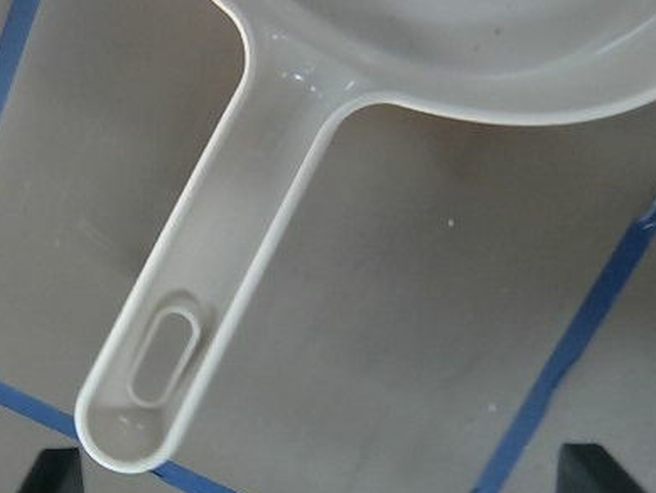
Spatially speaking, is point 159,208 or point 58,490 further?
point 159,208

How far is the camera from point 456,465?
31.9 cm

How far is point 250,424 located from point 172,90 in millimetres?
136

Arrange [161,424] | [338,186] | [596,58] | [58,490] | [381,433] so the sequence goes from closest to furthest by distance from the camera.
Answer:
[58,490], [161,424], [596,58], [338,186], [381,433]

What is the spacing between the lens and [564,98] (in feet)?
0.874

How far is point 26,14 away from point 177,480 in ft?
0.636

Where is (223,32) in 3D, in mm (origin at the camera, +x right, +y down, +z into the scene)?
(-38, -77, 286)

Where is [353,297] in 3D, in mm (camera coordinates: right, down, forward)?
(10, 20, 305)

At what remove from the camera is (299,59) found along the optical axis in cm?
25.2

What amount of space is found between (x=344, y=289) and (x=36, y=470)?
187 millimetres

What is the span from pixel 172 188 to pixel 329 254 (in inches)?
2.55

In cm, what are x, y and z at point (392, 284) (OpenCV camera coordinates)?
(2.4, 1.5, 30.4)

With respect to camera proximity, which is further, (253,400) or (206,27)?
(253,400)

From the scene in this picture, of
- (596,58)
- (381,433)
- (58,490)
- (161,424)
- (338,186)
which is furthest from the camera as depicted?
(381,433)

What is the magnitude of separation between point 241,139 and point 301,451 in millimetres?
141

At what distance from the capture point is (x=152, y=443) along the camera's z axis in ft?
0.757

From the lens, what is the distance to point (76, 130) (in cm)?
29.5

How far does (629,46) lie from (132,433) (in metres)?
0.202

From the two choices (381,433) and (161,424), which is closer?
(161,424)

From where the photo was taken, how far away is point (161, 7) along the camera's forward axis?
28.4cm

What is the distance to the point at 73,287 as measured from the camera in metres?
0.308

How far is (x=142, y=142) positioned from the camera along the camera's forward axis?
29.5 centimetres

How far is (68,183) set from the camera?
299 mm
